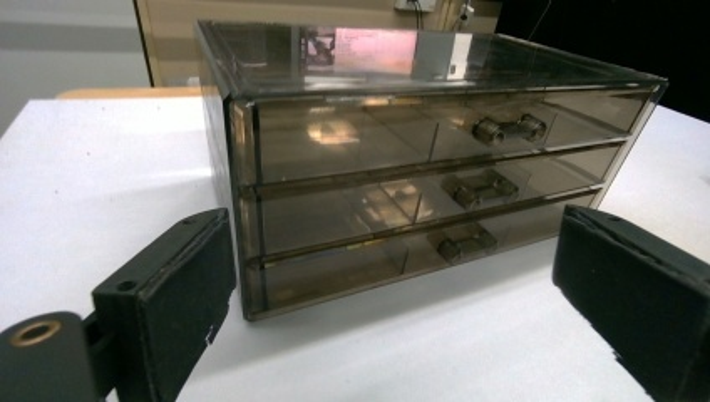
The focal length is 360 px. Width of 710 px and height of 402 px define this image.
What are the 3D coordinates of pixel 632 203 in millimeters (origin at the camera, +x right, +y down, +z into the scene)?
(228, 2, 297)

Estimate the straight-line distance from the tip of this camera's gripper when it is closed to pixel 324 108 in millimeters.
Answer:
45

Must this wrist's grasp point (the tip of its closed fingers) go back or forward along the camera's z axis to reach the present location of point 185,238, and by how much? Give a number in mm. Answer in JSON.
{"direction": "back", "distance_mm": 39}

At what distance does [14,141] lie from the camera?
263 millimetres

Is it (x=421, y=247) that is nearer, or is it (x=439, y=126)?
(x=439, y=126)

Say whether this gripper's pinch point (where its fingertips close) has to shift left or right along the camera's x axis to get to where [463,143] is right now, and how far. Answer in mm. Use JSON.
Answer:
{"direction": "right", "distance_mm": 37}

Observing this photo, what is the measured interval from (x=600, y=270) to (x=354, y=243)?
100mm

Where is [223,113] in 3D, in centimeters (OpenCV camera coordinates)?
(-4.0, -2.6, 10.9)

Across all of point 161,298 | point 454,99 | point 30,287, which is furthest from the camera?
point 30,287

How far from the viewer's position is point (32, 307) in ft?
0.516

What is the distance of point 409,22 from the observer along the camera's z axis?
1438 millimetres

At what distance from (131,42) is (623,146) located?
51.93 inches

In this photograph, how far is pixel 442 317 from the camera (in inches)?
7.01

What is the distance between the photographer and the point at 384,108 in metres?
0.133

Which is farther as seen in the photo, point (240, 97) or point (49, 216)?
point (49, 216)

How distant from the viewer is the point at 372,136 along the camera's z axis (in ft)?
0.450

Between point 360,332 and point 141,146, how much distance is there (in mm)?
229

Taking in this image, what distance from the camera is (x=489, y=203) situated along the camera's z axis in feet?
0.594

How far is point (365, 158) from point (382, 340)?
0.272 feet

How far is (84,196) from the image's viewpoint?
0.222m

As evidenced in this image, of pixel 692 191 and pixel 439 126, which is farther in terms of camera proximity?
pixel 692 191

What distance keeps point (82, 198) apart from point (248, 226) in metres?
0.155

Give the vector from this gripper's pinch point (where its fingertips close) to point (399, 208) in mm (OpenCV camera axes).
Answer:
(10, -4, 50)

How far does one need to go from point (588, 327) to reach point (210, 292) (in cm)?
18.9

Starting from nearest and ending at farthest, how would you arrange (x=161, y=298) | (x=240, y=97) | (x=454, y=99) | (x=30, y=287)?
(x=161, y=298)
(x=240, y=97)
(x=454, y=99)
(x=30, y=287)

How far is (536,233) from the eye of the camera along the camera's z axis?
0.230m

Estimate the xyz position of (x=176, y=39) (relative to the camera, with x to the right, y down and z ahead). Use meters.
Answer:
(-0.585, -0.530, 1.180)
